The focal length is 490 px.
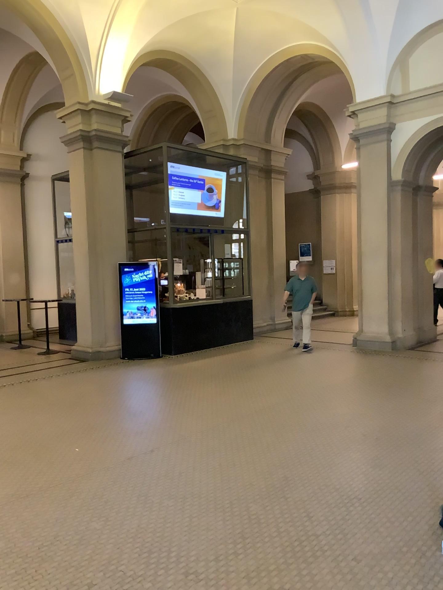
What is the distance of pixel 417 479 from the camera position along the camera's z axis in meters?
3.66

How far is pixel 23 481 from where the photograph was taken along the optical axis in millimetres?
3803

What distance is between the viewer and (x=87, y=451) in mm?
4391

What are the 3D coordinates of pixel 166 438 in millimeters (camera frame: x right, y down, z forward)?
(-522, 1434, 4707)

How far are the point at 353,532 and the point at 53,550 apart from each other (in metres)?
1.79

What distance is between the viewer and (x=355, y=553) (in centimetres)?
277

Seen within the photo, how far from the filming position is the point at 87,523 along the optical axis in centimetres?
318

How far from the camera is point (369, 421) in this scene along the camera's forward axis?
16.4 ft

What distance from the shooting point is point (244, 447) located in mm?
4426

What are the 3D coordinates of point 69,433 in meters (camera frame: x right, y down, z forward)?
(-1.50, 1.44, 4.86)

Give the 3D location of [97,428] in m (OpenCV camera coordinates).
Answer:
(-1.26, 1.43, 4.99)

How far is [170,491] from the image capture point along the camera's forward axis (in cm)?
359

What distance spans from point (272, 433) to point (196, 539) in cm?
193

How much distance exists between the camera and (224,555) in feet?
9.12
